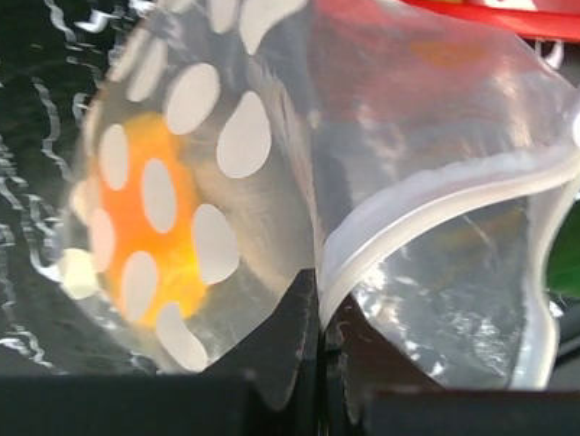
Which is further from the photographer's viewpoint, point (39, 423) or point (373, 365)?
point (373, 365)

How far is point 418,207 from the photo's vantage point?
0.377ft

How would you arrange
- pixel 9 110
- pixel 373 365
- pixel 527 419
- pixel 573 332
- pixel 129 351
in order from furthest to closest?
1. pixel 573 332
2. pixel 129 351
3. pixel 9 110
4. pixel 373 365
5. pixel 527 419

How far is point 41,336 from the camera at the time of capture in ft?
1.202

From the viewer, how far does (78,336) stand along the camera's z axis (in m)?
0.370

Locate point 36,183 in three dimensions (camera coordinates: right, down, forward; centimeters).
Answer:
(-15.0, -2.1, 34.7)

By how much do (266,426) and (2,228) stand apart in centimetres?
34.9

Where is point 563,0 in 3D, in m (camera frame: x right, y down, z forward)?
(0.183, -0.146, 0.361)

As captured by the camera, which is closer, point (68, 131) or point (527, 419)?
point (527, 419)

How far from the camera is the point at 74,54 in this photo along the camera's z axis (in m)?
0.334

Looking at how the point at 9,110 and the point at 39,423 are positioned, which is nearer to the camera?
the point at 39,423

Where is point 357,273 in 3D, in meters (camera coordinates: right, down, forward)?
(0.014, 0.011, 0.113)

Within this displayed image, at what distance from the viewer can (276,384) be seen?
0.076 m

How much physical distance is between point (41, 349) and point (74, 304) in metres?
0.036

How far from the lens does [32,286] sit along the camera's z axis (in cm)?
35.9

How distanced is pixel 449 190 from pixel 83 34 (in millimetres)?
283

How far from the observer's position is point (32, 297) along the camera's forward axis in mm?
360

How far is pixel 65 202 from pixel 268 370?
0.300 meters

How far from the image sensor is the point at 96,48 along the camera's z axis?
13.17 inches

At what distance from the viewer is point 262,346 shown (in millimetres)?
93

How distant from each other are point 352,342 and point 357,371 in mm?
13

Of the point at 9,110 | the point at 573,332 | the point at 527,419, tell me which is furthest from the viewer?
the point at 573,332
